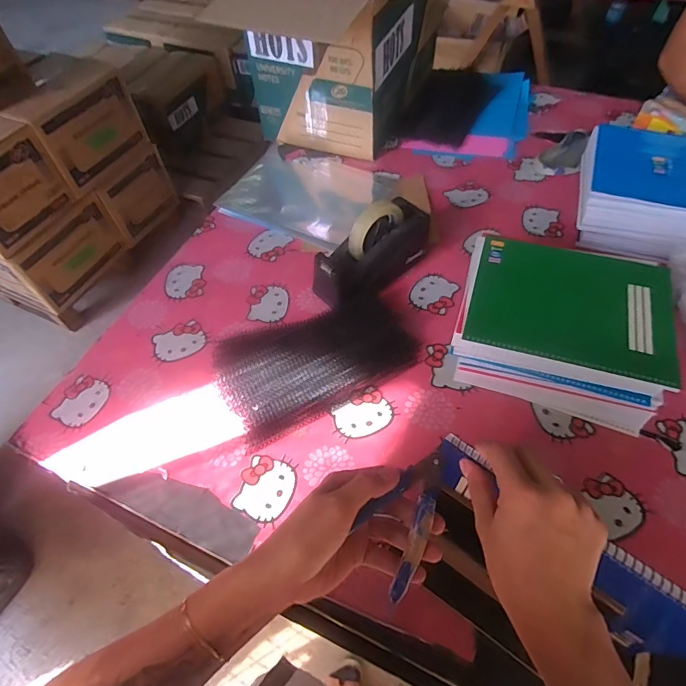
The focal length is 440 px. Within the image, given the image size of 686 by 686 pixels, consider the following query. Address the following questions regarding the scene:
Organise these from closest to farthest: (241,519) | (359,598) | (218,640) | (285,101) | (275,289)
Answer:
(218,640) < (359,598) < (241,519) < (275,289) < (285,101)

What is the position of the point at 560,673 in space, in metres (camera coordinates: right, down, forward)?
(0.135, 0.205, 0.276)

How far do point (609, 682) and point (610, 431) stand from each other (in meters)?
0.40

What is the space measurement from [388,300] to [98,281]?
166.0cm

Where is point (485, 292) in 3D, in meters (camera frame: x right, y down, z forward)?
(0.195, -0.069, 0.610)

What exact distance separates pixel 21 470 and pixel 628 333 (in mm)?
1865

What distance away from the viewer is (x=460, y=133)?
38.54 inches

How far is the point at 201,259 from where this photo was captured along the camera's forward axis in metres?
0.82

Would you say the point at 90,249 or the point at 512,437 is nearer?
the point at 512,437

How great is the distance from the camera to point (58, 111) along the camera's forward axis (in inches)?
62.76

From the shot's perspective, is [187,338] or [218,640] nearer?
[218,640]

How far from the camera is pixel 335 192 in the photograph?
1.02 meters

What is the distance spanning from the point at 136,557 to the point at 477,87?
1.66 meters

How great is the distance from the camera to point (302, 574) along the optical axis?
31.8 cm

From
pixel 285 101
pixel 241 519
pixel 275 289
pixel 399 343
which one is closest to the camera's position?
pixel 241 519

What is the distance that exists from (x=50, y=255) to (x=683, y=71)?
2.02 m

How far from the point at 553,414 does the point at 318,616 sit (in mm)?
405

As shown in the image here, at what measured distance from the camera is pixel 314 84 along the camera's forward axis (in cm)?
89.4

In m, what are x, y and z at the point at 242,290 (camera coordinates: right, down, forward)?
(-0.175, -0.092, 0.774)

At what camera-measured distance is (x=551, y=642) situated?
281 millimetres

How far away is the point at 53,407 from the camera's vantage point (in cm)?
66.6

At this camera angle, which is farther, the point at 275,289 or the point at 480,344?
the point at 275,289

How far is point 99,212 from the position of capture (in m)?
1.83
